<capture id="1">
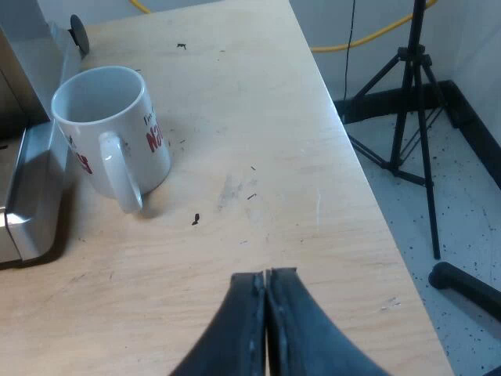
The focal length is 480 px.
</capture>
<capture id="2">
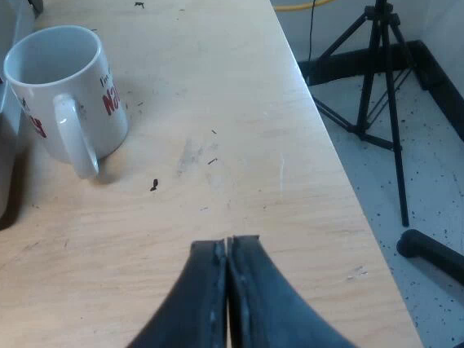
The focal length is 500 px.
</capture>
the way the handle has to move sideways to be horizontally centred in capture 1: right.
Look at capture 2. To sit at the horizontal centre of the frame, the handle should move right.
